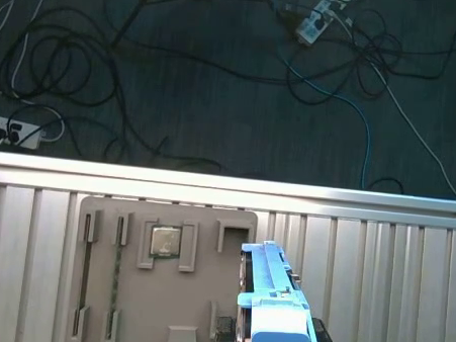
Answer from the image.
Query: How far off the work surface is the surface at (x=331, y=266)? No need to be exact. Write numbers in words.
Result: zero millimetres
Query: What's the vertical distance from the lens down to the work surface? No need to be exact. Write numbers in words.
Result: four hundred ninety-two millimetres
